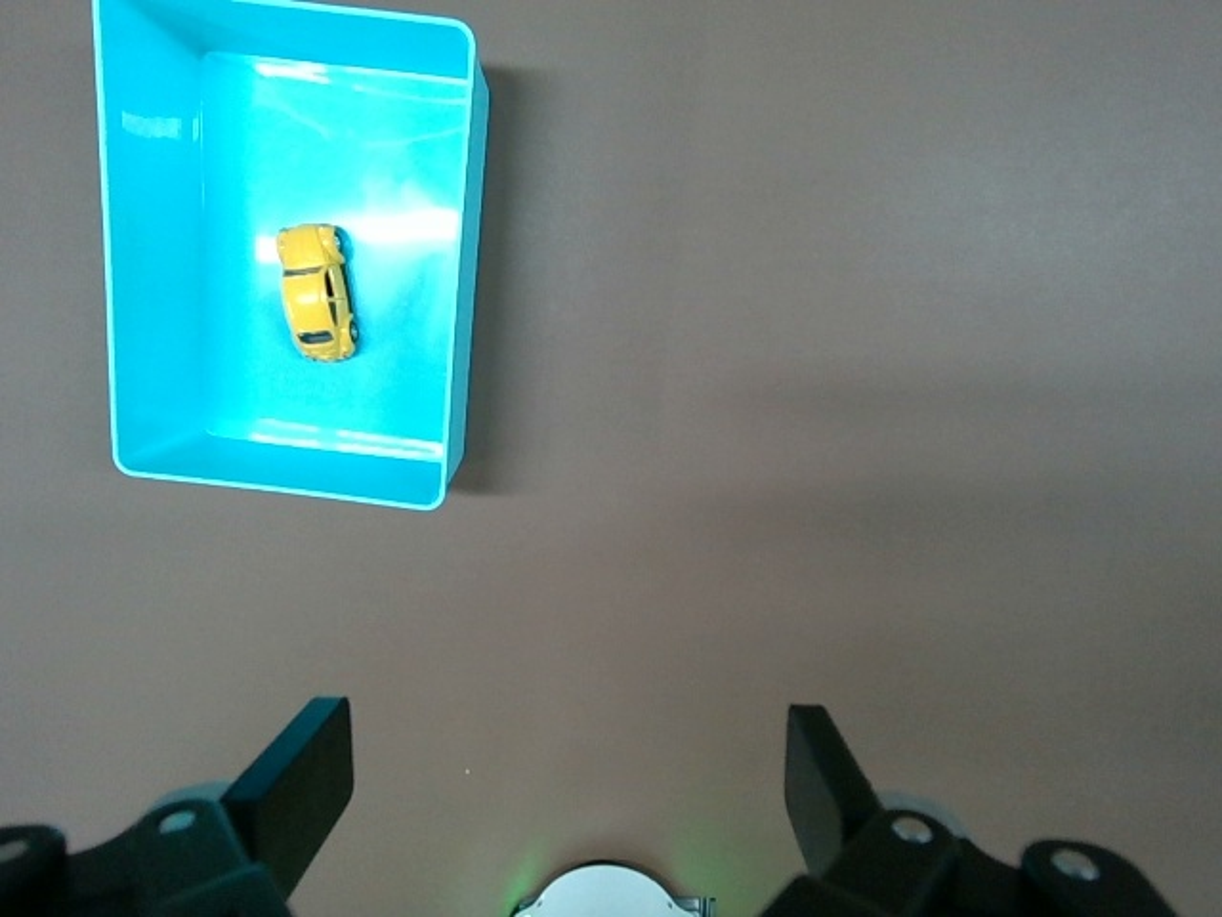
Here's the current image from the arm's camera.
the yellow beetle car_width: 5cm
the yellow beetle car length estimate: 10cm
depth to the yellow beetle car: 56cm
